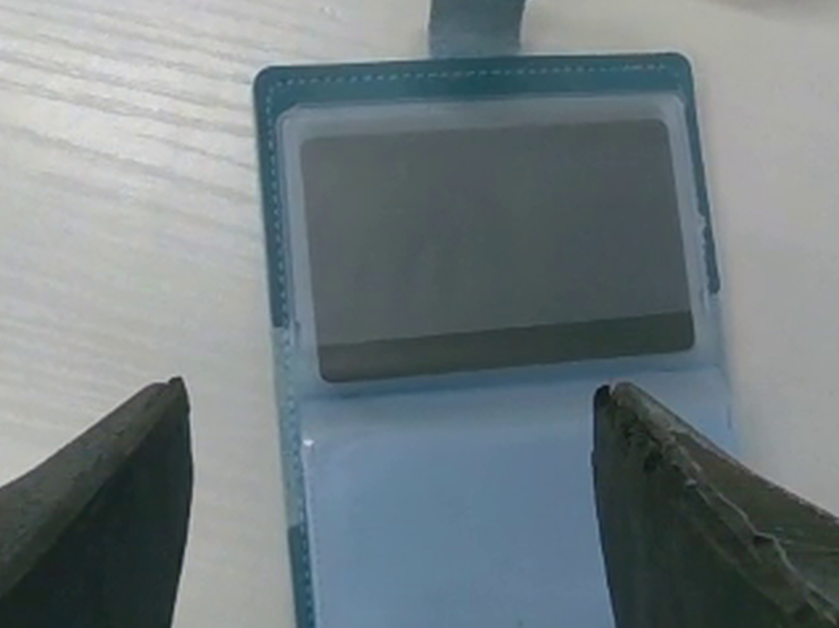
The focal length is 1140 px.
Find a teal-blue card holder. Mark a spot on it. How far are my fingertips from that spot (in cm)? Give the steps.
Where the fingertips would meet: at (388, 404), depth: about 15.0 cm
Teal-blue card holder: at (478, 172), depth: about 25.5 cm
Ahead = object depth - fingertip depth = 25.5 - 15.0 = 10.5 cm
Right of the fingertips: about 1.9 cm
Down from the fingertips: about -4.0 cm
Total distance = sqrt(ahead^2 + right^2 + down^2) = sqrt(10.5^2 + 1.9^2 + (-4.0)^2) = 11.4 cm
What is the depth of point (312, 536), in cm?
23.4
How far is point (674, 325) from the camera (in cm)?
25.9
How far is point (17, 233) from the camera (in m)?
0.246
